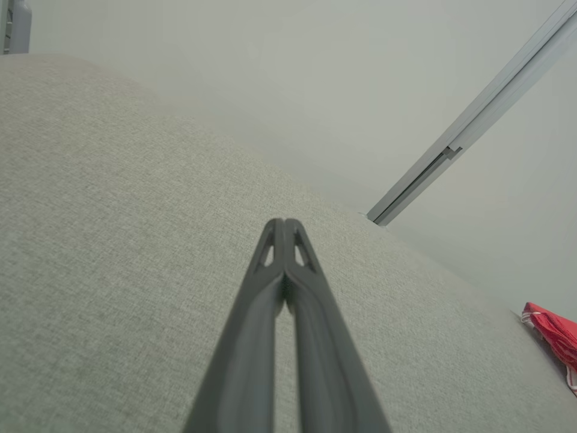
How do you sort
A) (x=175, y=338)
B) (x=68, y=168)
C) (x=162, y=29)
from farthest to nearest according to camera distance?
(x=162, y=29) > (x=68, y=168) > (x=175, y=338)

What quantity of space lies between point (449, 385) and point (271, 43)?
665mm

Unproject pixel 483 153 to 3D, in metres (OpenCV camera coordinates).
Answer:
(0.452, -0.145, 0.662)

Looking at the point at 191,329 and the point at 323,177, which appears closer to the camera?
the point at 191,329

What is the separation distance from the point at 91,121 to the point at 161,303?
8.39 inches

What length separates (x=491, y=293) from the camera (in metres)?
0.859

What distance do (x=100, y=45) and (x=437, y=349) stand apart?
91.8 centimetres

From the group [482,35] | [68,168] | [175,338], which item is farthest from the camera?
[482,35]

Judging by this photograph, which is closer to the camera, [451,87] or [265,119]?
[451,87]

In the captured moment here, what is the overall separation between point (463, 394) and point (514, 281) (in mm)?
742

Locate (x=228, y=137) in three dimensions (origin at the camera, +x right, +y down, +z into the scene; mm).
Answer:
(-89, -118, 435)

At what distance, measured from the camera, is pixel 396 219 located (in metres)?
0.797

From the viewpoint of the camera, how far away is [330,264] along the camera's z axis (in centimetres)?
30.5

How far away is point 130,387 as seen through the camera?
154 mm

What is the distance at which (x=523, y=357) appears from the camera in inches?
15.49

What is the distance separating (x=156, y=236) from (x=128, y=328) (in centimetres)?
7.3

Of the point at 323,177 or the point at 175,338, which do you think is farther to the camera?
the point at 323,177

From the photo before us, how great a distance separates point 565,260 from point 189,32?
111.2 cm

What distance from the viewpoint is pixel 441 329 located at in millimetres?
327

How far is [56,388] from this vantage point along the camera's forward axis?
0.139m

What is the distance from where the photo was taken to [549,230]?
72.5 cm

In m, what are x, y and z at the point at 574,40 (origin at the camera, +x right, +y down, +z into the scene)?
(0.544, -0.334, 0.511)

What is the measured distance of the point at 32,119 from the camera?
249 mm
